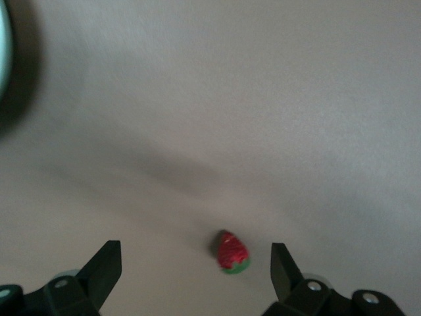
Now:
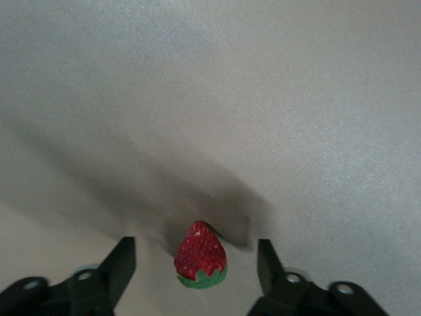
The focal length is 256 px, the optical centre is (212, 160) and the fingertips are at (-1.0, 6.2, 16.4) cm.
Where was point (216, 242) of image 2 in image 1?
[240, 243]
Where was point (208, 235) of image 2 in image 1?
[234, 240]
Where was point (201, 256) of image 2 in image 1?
[233, 253]
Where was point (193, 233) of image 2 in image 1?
[225, 240]
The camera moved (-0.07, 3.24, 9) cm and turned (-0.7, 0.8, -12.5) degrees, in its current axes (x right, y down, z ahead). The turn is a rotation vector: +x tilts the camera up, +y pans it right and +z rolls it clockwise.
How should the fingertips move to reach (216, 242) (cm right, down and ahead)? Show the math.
In image 1: (240, 243)
Lens distortion: small
With the camera's turn undone = (240, 243) rotated by (0.7, -0.8, 12.5) degrees = (218, 243)
Parallax in x = 218 - 216 = 2 px, too small to triangulate
Depth by eye ≈ 14.5 cm
Right of the camera = (x - centre x) · depth / focal length = (216 - 212) · 14.5 / 256 = 0.2 cm
Down from the camera = (y - centre y) · depth / focal length = (242 - 160) · 14.5 / 256 = 4.6 cm
From the fingertips = (right, down, depth) - fingertips = (0.2, 4.6, 14.5) - (-1.0, 6.2, 16.4) = (1.2, -1.6, -1.9) cm
Between the fingers? maybe
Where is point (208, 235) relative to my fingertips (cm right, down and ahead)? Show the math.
In image 1: (234, 240)
Lens distortion: small
With the camera's turn undone = (234, 240) rotated by (0.7, -0.8, 12.5) degrees = (213, 239)
Parallax in x = 213 - 208 = 5 px, too small to triangulate
Depth by eye ≈ 14.6 cm
Right of the camera = (x - centre x) · depth / focal length = (208 - 212) · 14.6 / 256 = -0.2 cm
Down from the camera = (y - centre y) · depth / focal length = (235 - 160) · 14.6 / 256 = 4.3 cm
From the fingertips = (right, down, depth) - fingertips = (-0.2, 4.3, 14.6) - (-1.0, 6.2, 16.4) = (0.8, -1.9, -1.8) cm
Between the fingers? no
